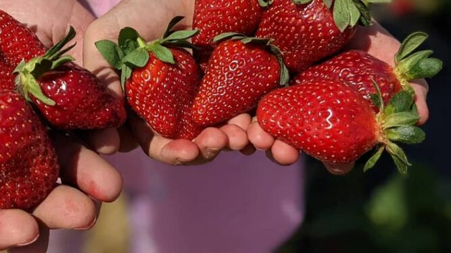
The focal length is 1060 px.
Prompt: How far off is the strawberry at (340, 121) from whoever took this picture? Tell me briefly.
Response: The strawberry at (340, 121) is at a depth of 17.0 in.

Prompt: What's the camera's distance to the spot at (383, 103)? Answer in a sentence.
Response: From where the picture was taken, the spot at (383, 103) is about 17.2 in away.

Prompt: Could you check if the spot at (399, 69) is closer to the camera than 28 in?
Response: Yes

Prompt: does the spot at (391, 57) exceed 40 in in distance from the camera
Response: No

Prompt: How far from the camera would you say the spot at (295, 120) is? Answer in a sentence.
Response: By my estimate, the spot at (295, 120) is 17.3 in from the camera.

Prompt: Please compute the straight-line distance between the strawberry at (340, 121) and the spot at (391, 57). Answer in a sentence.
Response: The strawberry at (340, 121) and the spot at (391, 57) are 2.2 in apart.

